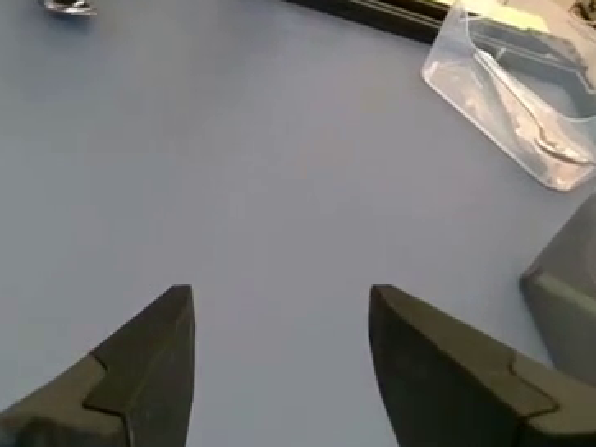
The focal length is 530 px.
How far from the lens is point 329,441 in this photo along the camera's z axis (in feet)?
0.874

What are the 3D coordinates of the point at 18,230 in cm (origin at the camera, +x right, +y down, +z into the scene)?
(-15.3, 0.4, 27.4)

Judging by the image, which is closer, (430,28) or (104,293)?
(104,293)

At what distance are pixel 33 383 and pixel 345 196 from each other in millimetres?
241

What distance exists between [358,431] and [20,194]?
22.7cm

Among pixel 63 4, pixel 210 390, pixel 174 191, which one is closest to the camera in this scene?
pixel 210 390

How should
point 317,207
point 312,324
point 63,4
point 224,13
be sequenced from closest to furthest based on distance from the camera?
point 312,324 → point 317,207 → point 63,4 → point 224,13

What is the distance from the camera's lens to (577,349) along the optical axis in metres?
0.339

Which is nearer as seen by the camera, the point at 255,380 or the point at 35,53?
the point at 255,380

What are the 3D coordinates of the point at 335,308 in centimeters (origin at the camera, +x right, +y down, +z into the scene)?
(2.1, 5.0, 32.1)

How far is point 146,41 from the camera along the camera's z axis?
43.0cm

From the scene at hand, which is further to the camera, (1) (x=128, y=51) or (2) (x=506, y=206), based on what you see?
(2) (x=506, y=206)

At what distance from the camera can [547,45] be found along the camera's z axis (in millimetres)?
608

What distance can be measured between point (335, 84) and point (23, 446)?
18.71 inches

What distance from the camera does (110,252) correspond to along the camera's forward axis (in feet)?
0.942

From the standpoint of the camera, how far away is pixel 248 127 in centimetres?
40.2

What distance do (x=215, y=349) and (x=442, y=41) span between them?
0.385 meters

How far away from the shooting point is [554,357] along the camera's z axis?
0.354 m

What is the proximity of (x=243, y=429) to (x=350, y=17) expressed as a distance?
0.458 metres

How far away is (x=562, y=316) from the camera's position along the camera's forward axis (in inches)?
13.86

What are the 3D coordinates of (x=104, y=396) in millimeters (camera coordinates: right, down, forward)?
(-23, 20, 60)

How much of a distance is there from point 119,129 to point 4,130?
74mm

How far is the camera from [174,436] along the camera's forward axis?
8.1 cm
